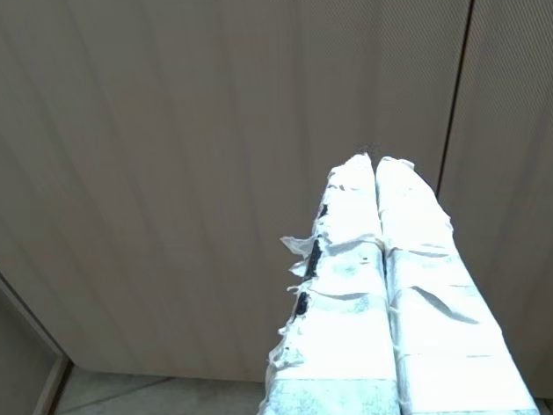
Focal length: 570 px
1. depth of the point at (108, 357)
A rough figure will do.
Looking through the camera, the point at (108, 357) is about 75cm away.
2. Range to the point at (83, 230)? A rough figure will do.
From the viewpoint of this photo, the point at (83, 230) is 53cm away.
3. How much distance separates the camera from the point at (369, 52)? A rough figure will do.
Relative to the camera, the point at (369, 52) sits at a depth of 35cm.
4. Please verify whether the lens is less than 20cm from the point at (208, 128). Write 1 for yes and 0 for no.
0
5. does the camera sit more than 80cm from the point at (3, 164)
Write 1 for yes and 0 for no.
0
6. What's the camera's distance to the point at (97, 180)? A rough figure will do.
The point at (97, 180) has a depth from the camera of 48cm.
